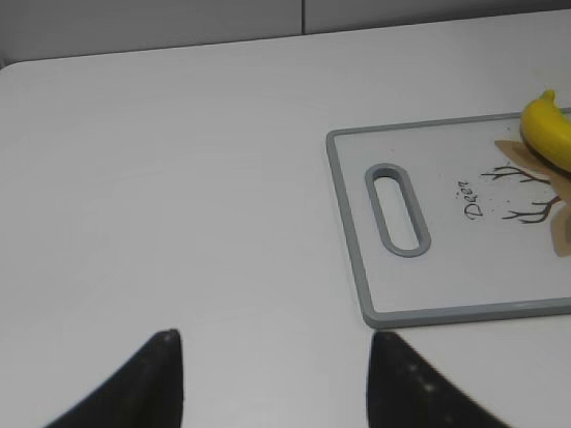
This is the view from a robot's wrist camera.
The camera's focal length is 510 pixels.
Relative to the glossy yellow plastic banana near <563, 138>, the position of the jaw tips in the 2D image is lower.
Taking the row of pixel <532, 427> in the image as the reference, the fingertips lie above it.
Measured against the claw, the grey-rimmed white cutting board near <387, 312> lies right.
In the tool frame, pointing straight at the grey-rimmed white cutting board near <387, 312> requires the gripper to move down.
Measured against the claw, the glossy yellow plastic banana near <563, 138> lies right.
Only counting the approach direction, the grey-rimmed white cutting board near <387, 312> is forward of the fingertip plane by 23.4cm.
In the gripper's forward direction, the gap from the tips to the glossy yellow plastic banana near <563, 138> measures 34.5cm.
